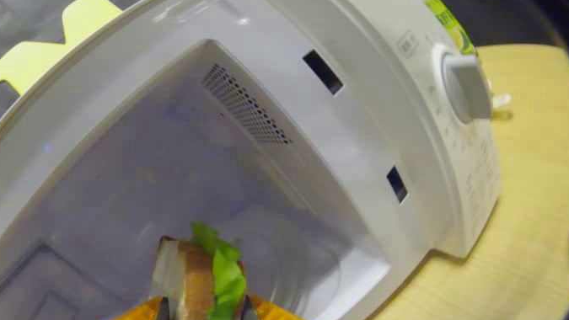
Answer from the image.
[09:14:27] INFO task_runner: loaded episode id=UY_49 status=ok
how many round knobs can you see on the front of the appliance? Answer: there's one knob in view.
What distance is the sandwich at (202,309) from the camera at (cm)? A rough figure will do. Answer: 9 centimetres
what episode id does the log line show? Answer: the episode id is UY_49.
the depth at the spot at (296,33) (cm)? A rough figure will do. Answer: 11 centimetres
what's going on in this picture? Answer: a gripper with orange parts is holding some bread with a green leafy piece at the opening of a white microwave on a light wooden surface.
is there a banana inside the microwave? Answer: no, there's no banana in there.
